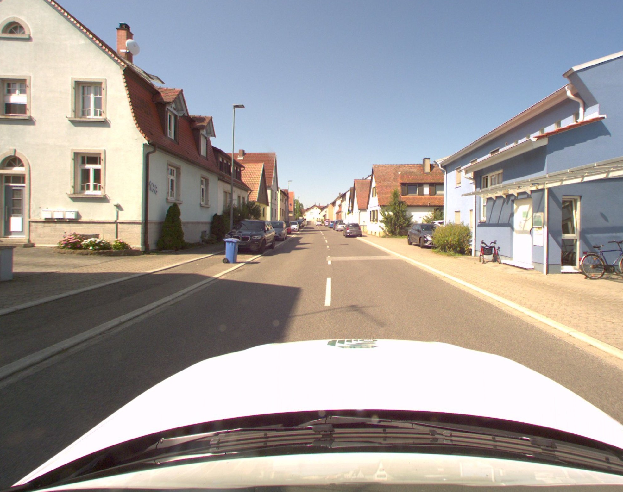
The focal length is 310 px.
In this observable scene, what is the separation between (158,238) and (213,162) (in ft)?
29.1

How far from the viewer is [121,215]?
13388mm

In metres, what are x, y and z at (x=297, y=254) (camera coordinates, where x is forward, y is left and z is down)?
(16.00, 0.61, 0.38)

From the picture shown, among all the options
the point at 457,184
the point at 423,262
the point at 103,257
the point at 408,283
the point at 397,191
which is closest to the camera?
the point at 408,283

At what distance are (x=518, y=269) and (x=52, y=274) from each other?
43.7ft

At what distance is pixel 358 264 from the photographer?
1154cm

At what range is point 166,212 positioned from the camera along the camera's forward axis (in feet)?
49.1

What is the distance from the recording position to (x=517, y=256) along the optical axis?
987 cm

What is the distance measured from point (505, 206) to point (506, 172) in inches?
46.6

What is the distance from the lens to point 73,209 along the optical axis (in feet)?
44.5

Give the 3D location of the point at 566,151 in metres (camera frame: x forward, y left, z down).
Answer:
(7.85, -7.38, -2.68)

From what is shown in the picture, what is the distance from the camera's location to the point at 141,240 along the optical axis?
1354cm

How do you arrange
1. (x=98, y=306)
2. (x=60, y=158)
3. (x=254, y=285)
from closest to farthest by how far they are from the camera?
1. (x=98, y=306)
2. (x=254, y=285)
3. (x=60, y=158)

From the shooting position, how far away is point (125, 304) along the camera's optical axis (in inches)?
249

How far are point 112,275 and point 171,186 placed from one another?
8310 mm

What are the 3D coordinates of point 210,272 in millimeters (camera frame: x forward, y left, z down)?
(10099, 3037, 776)

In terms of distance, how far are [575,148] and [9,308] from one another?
43.9 ft

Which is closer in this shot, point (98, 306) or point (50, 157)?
point (98, 306)

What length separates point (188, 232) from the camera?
17934mm

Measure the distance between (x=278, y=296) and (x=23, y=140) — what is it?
1358cm

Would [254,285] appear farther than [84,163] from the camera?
No

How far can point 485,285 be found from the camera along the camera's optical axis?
6781 millimetres

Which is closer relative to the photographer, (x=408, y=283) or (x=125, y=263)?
(x=408, y=283)
